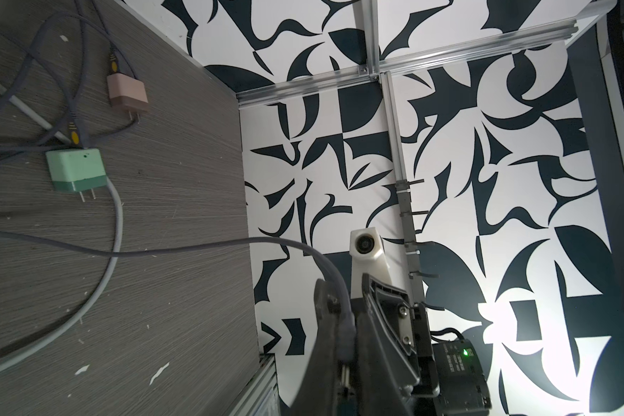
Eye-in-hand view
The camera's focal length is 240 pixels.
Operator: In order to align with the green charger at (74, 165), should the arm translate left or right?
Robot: left
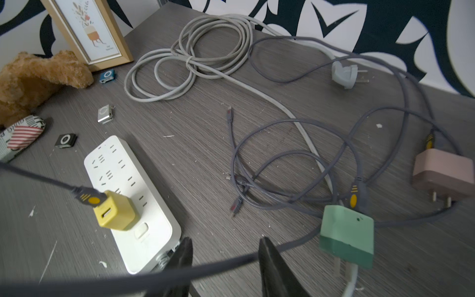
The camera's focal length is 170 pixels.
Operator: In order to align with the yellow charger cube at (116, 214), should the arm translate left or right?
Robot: left
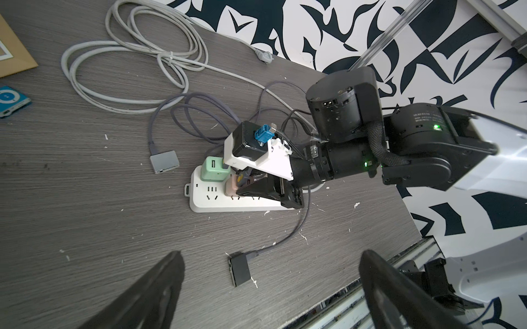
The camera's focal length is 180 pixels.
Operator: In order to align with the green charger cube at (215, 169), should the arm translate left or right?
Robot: left
